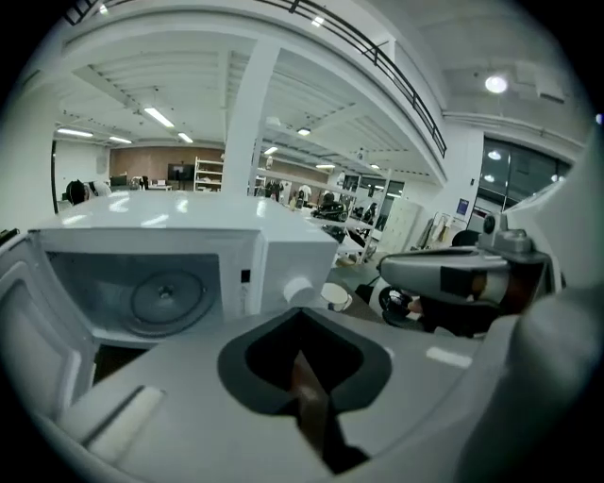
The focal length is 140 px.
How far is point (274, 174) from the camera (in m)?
1.182
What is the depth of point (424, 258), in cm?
8.7
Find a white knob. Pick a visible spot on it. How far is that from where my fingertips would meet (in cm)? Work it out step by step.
Where the fingertips would meet: at (308, 306), depth ≈ 11.0 cm
White knob: at (298, 292), depth ≈ 15.6 cm
Forward = object depth − fingertip depth = 15.6 − 11.0 = 4.6 cm
Right of the fingertips ≈ -0.8 cm
Down from the fingertips ≈ 0.6 cm
Total distance = √(forward² + right² + down²) = √(4.6² + (-0.8)² + 0.6²) = 4.7 cm
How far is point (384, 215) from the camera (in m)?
4.856
